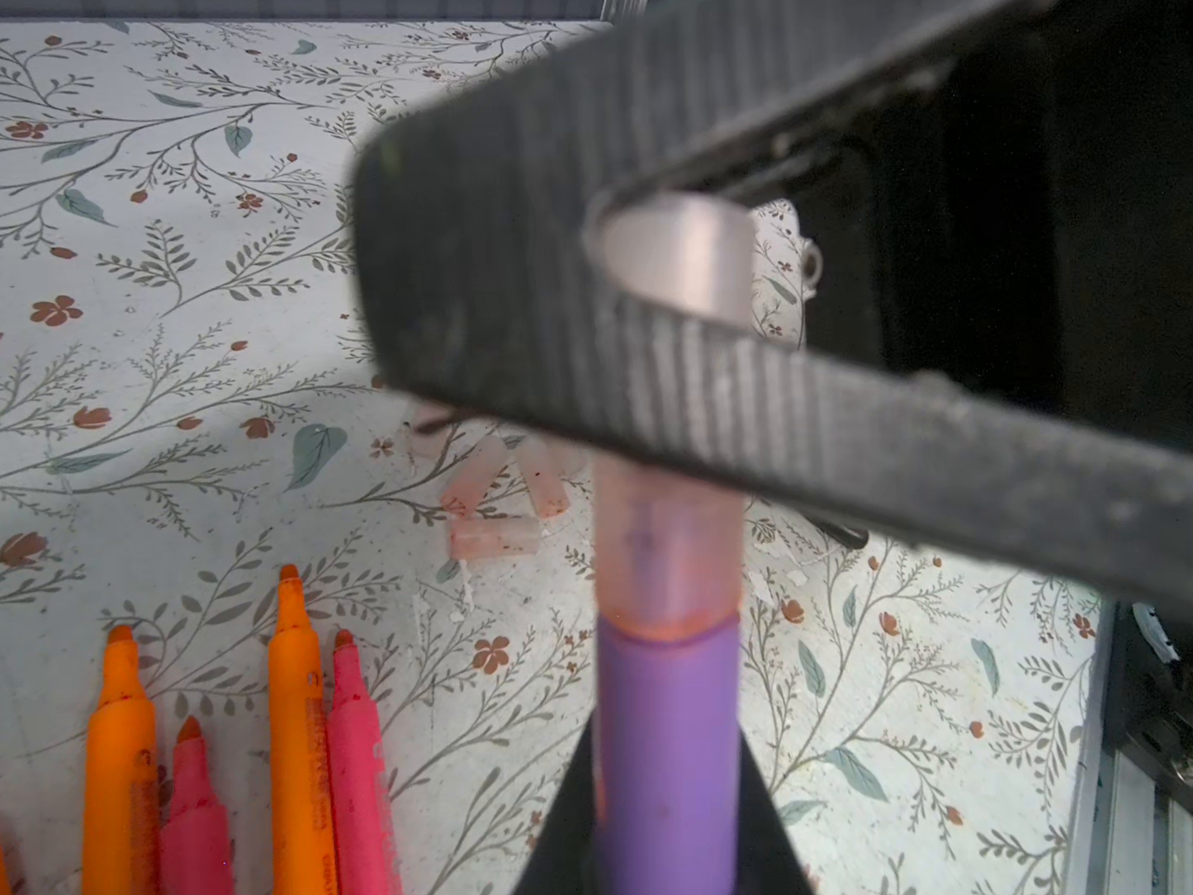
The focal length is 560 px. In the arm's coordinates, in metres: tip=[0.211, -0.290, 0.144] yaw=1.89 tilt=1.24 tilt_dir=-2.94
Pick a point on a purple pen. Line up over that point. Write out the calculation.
Purple pen: at (667, 744)
Going straight down, the gripper lands at: (535, 845)
Offset right in the picture ~ -0.015 m, ignoring height (the point only appears right of the landing spot because of the viewpoint)
Offset up in the picture ~ -0.014 m, ignoring height (the point only appears above the landing spot because of the viewpoint)
Picture right, in the arm's axes = (cos(yaw), sin(yaw)) = (cos(1.89), sin(1.89)) = (-0.314, 0.949)
Picture up, in the arm's axes = (-sin(yaw), cos(yaw)) = (-0.949, -0.314)
Move = offset right * picture right + offset up * picture up = -0.015 * (-0.314, 0.949) + (-0.014) * (-0.949, -0.314) = (0.018, -0.010) m
Goal = tip + move = (0.211, -0.290) + (0.018, -0.010) = (0.229, -0.300) m
Distance to move = sqrt(0.018**2 + (-0.010)**2) = 0.021 m
Lined up to begin with (within 0.02 m)? 0.021 >= 0.02, so no
